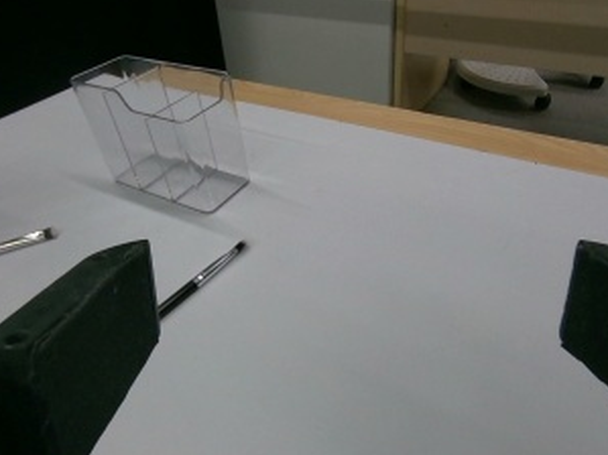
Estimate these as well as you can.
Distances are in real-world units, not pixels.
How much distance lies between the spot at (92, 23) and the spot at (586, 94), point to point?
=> roughly 1.86 m
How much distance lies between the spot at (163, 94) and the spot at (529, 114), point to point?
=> roughly 1.70 m
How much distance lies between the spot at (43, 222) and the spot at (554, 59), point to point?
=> roughly 1.38 m
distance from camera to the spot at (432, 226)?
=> roughly 0.34 m
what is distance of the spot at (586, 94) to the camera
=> roughly 1.81 m
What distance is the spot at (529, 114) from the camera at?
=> roughly 1.72 m
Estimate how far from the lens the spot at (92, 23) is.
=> roughly 1.27 m
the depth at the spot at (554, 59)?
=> roughly 1.26 m
